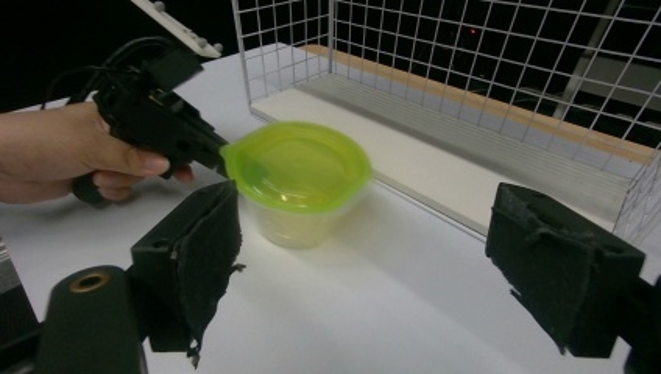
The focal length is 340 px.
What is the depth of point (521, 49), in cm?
48.7
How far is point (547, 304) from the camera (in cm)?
7.4
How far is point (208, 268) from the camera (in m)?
0.076
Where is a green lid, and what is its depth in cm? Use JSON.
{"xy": [300, 167], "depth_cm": 28.5}
